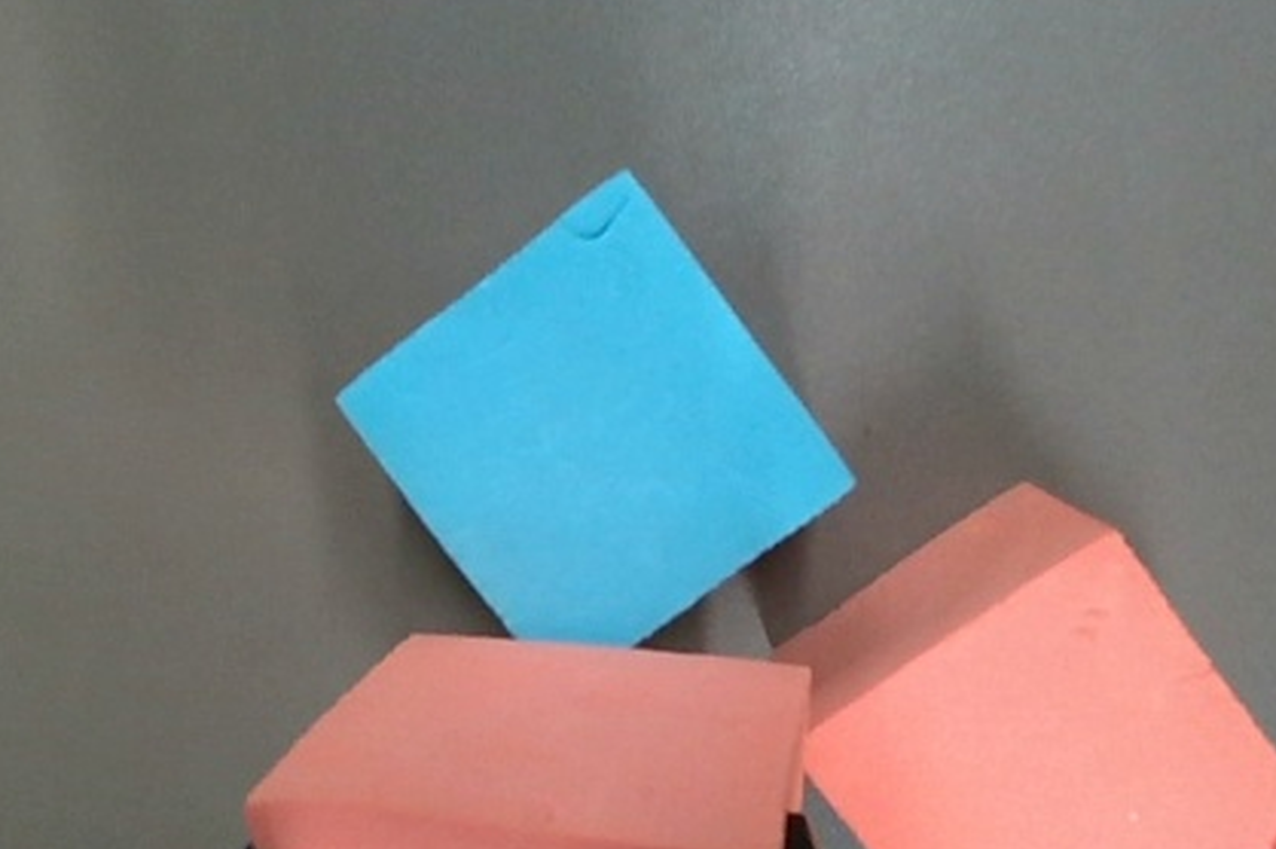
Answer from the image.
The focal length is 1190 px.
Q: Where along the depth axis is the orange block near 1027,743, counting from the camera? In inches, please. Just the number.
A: 7
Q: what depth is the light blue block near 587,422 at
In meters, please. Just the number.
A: 0.19
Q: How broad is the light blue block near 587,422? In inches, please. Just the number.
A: 2
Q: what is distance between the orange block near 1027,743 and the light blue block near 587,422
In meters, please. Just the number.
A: 0.08
